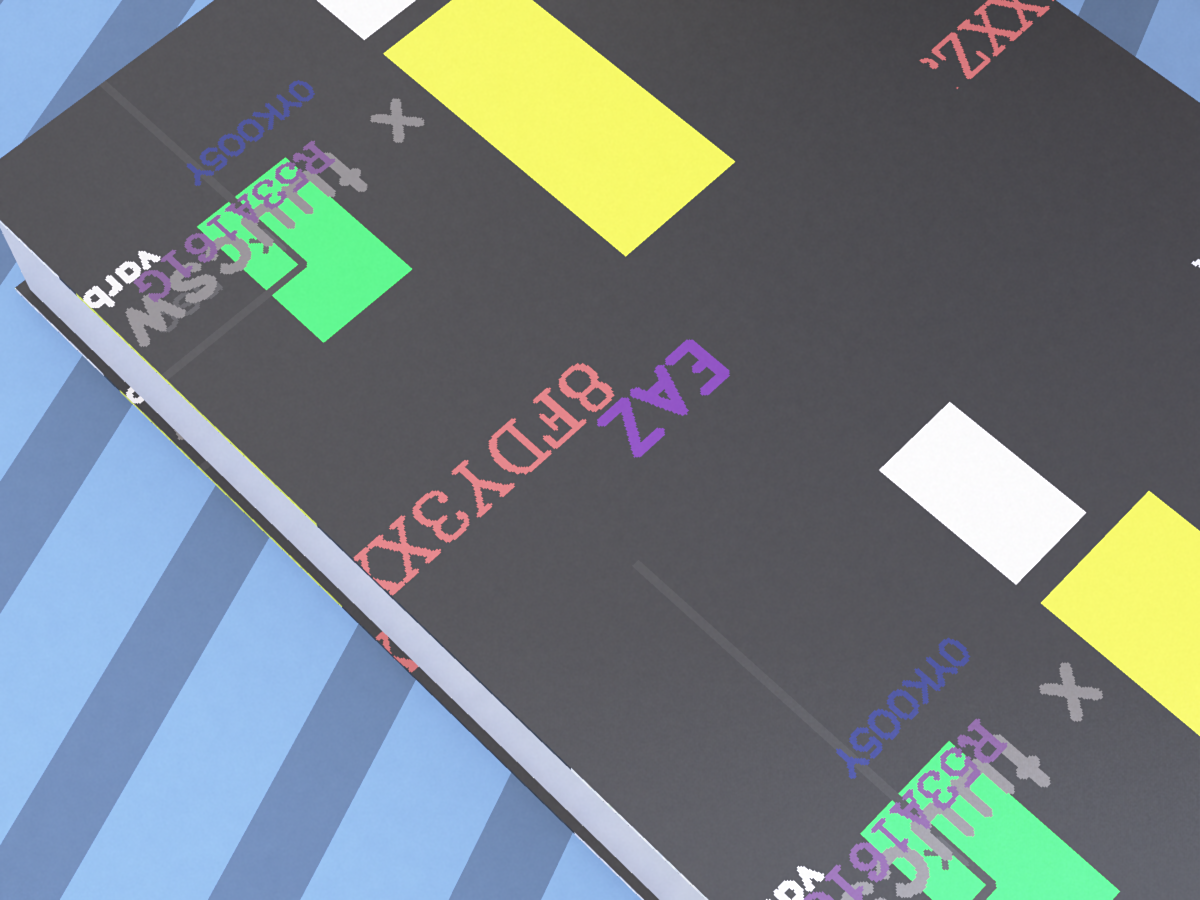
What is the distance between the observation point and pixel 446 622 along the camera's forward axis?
266mm

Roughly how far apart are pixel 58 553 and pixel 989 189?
147mm

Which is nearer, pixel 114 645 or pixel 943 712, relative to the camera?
pixel 943 712

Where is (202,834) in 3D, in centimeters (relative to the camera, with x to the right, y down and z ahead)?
(-5.5, 5.3, 28.3)

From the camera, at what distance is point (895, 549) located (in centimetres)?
27.0

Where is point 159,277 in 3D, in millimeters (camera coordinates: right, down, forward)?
(-62, -24, 290)

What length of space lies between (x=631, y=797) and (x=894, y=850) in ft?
0.108

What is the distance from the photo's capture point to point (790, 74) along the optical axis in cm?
30.5

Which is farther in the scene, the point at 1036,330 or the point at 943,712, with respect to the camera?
the point at 1036,330

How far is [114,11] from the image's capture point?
348 mm

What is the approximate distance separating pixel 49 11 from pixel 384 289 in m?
0.101

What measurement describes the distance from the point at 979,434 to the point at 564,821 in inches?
3.07

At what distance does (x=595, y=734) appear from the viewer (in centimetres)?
25.9

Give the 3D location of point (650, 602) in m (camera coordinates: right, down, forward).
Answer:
(0.007, 0.020, 0.267)

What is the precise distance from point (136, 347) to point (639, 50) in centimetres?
8.7

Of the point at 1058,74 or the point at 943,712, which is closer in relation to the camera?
the point at 943,712

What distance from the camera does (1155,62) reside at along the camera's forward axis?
0.342 meters

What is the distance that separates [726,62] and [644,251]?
0.117 ft

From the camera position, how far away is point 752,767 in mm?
257

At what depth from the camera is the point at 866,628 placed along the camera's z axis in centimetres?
26.5

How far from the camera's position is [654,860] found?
0.264 m
